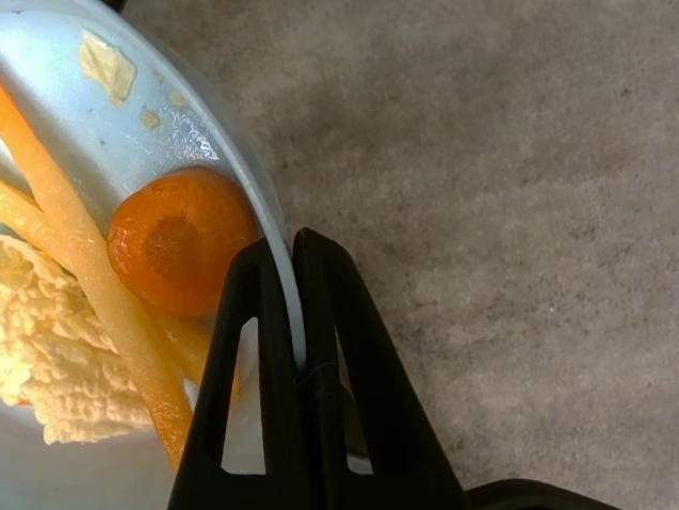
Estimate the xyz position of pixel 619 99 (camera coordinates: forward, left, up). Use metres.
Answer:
(0.694, -0.258, 0.145)

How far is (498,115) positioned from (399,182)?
0.110 metres

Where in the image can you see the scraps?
[61,324]

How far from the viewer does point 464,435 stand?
2.565 feet

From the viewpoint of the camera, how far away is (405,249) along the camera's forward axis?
0.717 meters

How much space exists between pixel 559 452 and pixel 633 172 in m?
0.307

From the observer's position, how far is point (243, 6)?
0.669 m

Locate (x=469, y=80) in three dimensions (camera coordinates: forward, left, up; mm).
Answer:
(684, -119, 165)

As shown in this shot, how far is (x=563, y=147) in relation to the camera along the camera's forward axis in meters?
0.695

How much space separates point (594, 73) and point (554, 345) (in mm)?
269

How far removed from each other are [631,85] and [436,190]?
0.200m

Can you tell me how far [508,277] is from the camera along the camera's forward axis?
725mm

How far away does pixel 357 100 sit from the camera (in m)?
0.681

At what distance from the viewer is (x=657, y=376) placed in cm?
75.9

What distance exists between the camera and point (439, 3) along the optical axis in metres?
0.674
